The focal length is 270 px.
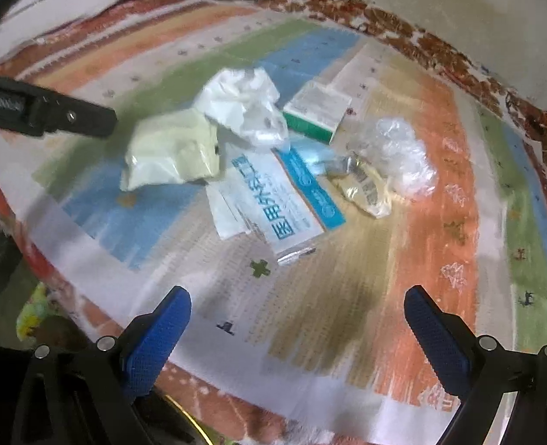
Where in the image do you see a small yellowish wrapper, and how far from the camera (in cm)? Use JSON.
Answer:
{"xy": [365, 193], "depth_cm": 25.8}

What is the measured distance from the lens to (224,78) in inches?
8.49

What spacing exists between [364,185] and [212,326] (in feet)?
0.643

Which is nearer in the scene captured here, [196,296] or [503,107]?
[196,296]

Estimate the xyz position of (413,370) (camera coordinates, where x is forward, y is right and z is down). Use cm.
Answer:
(17.7, 11.6, 12.8)

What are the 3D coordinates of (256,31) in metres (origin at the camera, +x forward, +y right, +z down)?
(0.532, -0.052, -0.467)

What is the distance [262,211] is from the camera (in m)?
0.212

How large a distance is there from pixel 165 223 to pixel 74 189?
0.400 ft

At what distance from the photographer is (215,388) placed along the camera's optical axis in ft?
0.523

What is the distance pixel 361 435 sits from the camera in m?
0.144

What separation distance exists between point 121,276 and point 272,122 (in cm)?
18.4

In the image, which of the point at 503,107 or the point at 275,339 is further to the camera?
the point at 503,107

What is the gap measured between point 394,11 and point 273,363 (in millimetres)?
1193

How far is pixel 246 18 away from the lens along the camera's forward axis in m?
0.591

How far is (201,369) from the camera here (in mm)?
163

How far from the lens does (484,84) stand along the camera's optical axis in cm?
61.2

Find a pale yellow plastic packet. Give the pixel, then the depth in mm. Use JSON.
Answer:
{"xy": [170, 154], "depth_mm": 210}

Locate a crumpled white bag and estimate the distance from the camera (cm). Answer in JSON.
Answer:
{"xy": [244, 102], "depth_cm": 21.8}

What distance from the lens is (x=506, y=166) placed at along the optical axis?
40.0cm

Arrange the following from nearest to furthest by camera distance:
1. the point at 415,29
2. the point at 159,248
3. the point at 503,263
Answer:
1. the point at 159,248
2. the point at 503,263
3. the point at 415,29
